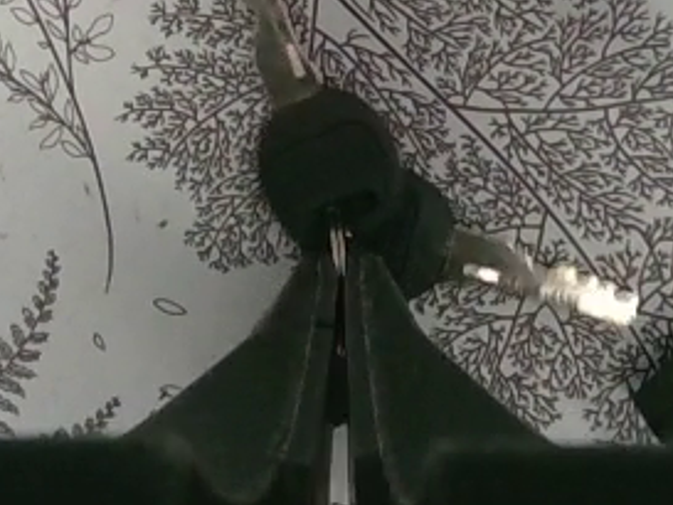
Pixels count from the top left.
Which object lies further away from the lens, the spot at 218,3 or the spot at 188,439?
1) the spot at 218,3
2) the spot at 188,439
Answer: 1)
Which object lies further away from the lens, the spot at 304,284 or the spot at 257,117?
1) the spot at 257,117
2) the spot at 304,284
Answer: 1)
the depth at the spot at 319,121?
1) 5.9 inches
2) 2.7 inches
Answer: 1)
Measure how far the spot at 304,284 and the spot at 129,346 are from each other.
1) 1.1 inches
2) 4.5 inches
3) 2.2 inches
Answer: 3)
